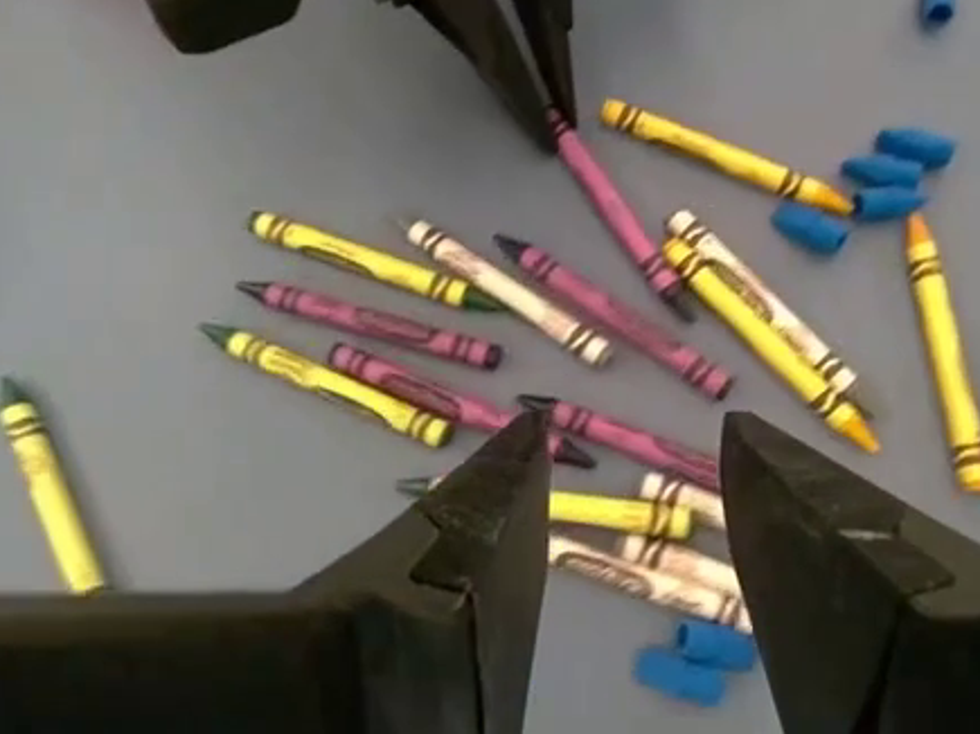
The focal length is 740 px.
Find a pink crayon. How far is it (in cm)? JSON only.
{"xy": [318, 307], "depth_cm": 24.3}
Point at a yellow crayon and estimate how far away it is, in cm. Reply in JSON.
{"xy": [755, 169], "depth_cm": 24.8}
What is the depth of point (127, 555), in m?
0.23
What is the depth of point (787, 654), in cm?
8.6
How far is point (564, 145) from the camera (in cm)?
25.7
